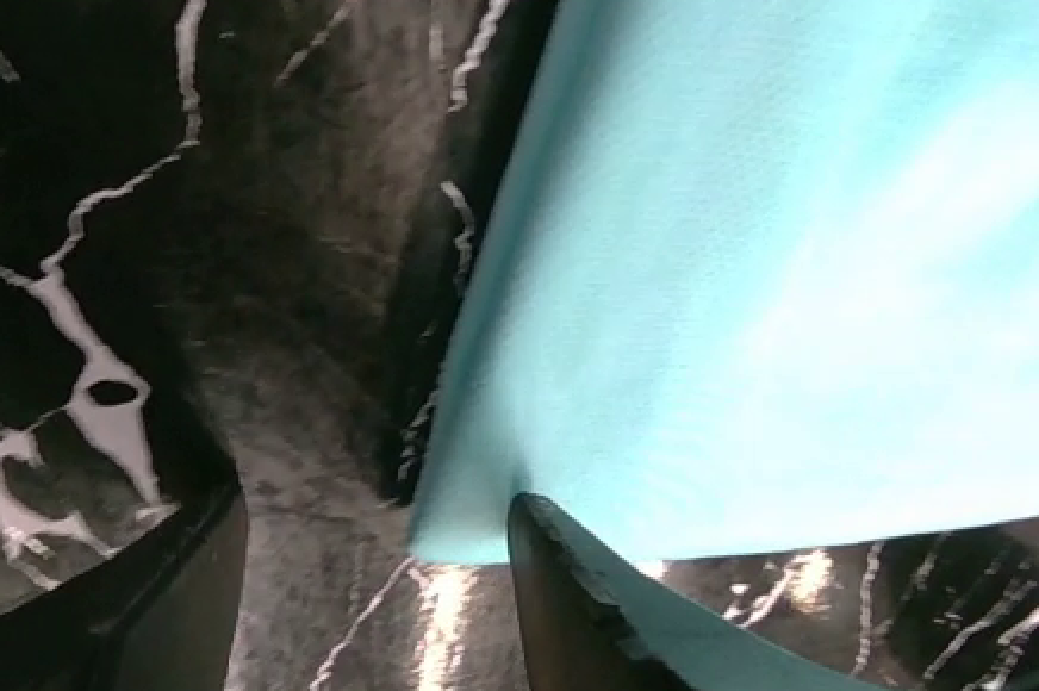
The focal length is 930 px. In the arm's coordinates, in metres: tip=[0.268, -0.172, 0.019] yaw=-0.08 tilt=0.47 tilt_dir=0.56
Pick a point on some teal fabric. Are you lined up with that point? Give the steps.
Teal fabric: at (806, 289)
Going straight down, the gripper lands at: (350, 474)
Offset right in the image: about 0.072 m
Offset up in the image: about 0.031 m
Image right, in the arm's axes = (cos(yaw), sin(yaw)) = (cos(-0.08), sin(-0.08)) = (0.997, -0.080)
Image up, in the arm's axes = (-sin(yaw), cos(yaw)) = (0.080, 0.997)
Move = offset right * image right + offset up * image up = 0.072 * (0.997, -0.080) + 0.031 * (0.080, 0.997) = (0.074, 0.025) m
Target = tip + move = (0.268, -0.172) + (0.074, 0.025) = (0.342, -0.147) m
Length of the move = sqrt(0.074^2 + 0.025^2) = 0.078 m
Lined up (within 0.02 m)? 0.078 >= 0.02, so no
